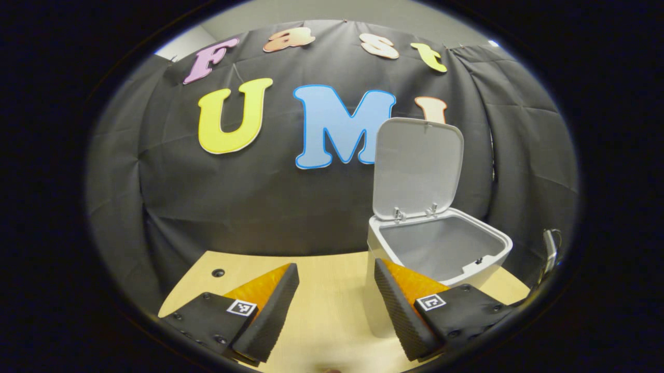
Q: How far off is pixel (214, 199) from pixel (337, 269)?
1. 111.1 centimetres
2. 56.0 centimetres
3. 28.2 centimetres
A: 2
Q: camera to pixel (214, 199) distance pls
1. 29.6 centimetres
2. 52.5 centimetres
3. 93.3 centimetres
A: 2
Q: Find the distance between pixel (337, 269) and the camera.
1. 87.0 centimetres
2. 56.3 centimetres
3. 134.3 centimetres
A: 2
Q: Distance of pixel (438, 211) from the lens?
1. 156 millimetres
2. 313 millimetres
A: 2
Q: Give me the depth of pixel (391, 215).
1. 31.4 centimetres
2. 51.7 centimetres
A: 1
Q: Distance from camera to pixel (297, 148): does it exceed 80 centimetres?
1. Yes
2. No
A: 2
